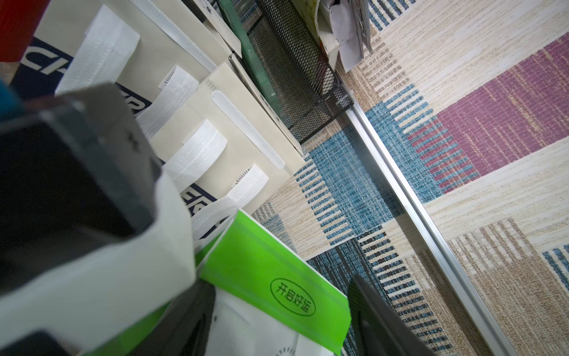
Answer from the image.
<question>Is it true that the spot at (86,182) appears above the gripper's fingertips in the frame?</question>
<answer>Yes.</answer>
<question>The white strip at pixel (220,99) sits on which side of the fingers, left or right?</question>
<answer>Left, I think.</answer>
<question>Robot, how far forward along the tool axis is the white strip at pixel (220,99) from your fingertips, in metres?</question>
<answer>Roughly 0.110 m.</answer>
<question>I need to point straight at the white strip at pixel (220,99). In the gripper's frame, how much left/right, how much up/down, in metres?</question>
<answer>The gripper should go 0.051 m to the left and 0.067 m up.</answer>
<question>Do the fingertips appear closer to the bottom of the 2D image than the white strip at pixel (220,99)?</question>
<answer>Yes.</answer>
